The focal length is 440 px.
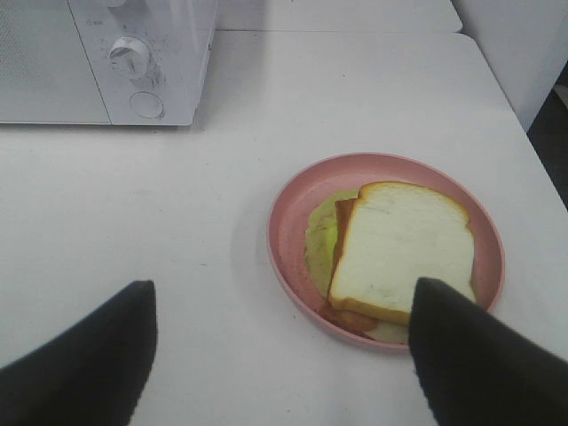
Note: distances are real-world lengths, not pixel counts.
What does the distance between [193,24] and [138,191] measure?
0.197 meters

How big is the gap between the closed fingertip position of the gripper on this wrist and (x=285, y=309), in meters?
0.271

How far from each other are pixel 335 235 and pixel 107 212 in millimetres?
232

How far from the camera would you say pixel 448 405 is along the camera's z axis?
100mm

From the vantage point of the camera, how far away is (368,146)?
517 millimetres

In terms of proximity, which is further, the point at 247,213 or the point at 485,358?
the point at 247,213

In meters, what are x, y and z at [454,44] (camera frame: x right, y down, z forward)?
(0.254, -0.225, 0.665)

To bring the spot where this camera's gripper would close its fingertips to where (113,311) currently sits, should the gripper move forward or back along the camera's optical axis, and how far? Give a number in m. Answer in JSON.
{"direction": "back", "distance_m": 0.024}

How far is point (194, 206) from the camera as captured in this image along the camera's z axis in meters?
0.455

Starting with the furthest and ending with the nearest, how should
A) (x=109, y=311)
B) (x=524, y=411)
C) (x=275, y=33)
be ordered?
(x=275, y=33) → (x=109, y=311) → (x=524, y=411)

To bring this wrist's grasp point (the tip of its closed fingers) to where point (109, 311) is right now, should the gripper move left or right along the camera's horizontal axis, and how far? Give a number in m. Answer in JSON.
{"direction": "left", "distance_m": 0.038}

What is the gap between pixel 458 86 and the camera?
0.598 meters

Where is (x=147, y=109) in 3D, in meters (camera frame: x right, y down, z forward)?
(-0.151, -0.096, 0.495)

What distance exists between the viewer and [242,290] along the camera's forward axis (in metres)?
0.393

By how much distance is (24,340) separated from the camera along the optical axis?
364 millimetres

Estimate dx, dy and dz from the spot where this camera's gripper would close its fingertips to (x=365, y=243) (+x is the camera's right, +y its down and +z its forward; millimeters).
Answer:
(66, 8, 243)

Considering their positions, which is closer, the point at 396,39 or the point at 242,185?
the point at 242,185

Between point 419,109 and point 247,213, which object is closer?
point 247,213

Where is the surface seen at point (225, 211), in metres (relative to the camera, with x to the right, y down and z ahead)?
(-0.059, 0.016, 0.451)

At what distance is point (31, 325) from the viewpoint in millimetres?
372

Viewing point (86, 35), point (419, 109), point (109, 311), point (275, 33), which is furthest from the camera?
point (275, 33)

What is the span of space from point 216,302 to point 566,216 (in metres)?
0.363

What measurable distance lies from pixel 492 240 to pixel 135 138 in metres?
0.395

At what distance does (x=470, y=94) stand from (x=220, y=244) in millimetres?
390

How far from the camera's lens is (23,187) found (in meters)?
0.471

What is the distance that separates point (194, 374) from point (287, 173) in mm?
228

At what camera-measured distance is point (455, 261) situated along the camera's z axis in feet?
1.169
